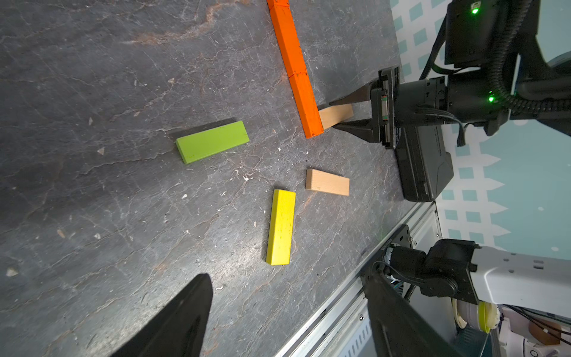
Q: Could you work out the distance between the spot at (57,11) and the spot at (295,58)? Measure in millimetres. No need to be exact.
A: 240
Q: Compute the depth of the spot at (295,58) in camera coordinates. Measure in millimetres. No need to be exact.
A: 293
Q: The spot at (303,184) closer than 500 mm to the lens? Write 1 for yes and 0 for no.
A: 1
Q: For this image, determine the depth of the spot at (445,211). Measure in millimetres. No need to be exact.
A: 600
